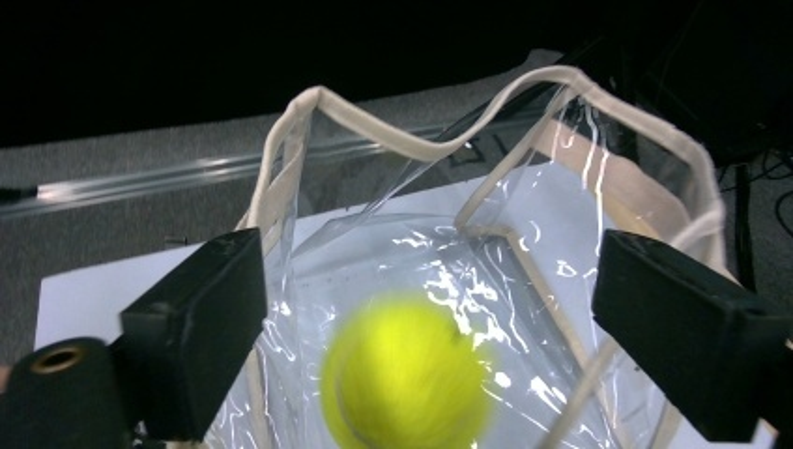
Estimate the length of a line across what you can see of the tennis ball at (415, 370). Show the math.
Real size: about 12.4 cm
Endpoints: (322, 370), (485, 370)
Apparent size = 485 - 322 = 163 px
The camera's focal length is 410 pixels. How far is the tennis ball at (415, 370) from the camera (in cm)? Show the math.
Distance = focal length * real size / apparent size = 410 * 12.4 / 163 = 31.2 cm
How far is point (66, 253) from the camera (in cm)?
107.6
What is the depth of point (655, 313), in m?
0.07
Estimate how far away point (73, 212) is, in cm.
114.1
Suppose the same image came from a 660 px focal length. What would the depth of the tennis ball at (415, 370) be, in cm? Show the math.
Distance = focal length * real size / apparent size = 660 * 12.4 / 163 = 50.2 cm
